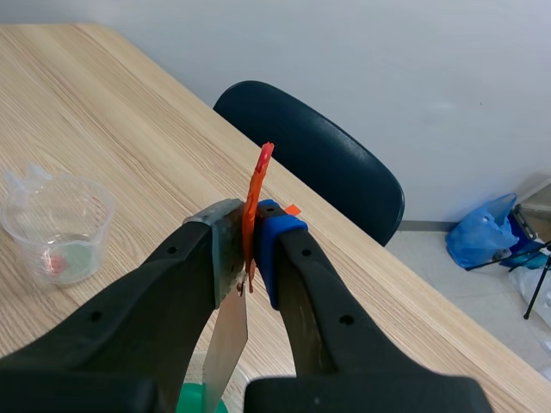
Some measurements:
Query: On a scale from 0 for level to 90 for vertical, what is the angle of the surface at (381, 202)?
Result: 62 deg
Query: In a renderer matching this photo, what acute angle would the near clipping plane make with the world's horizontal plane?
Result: 47 deg
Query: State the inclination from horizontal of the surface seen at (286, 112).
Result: 50 deg
